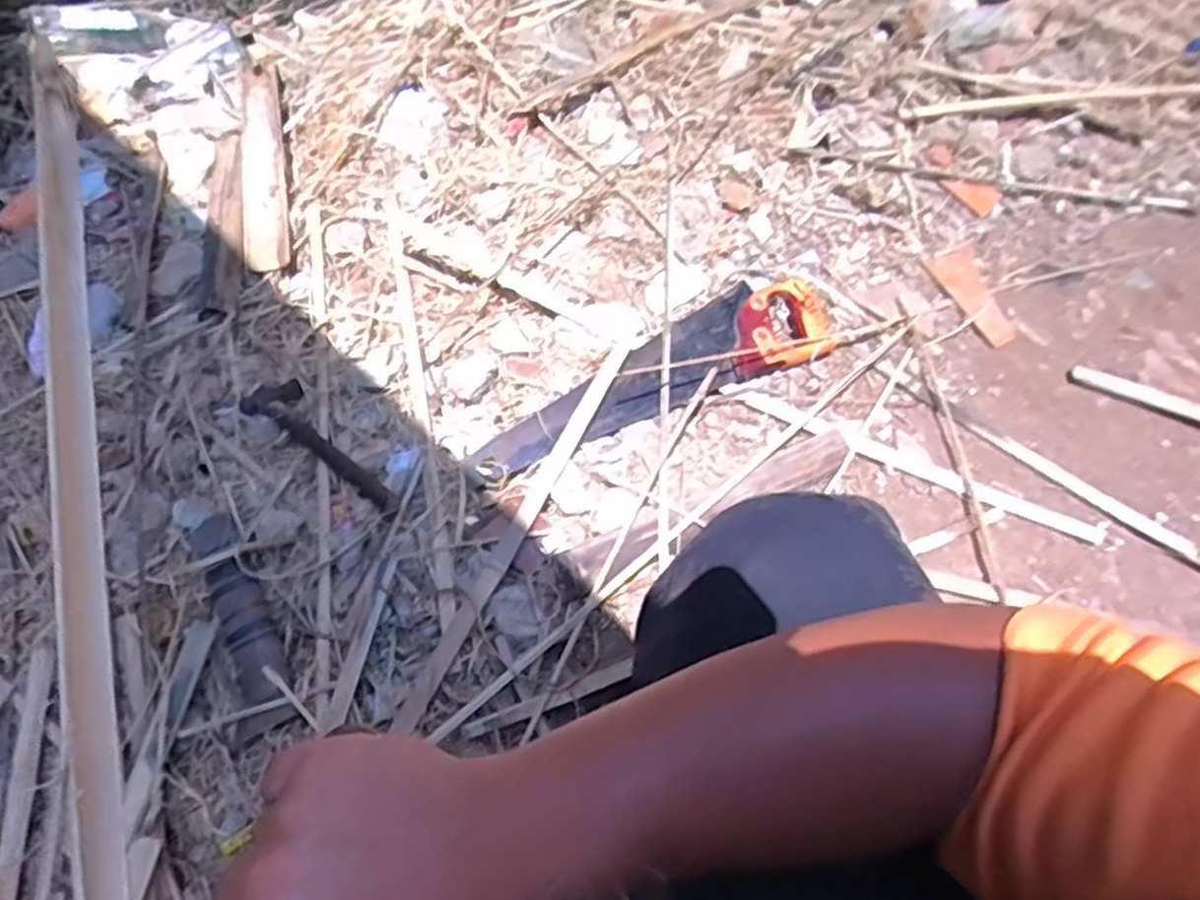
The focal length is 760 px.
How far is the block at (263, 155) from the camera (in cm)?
104.7
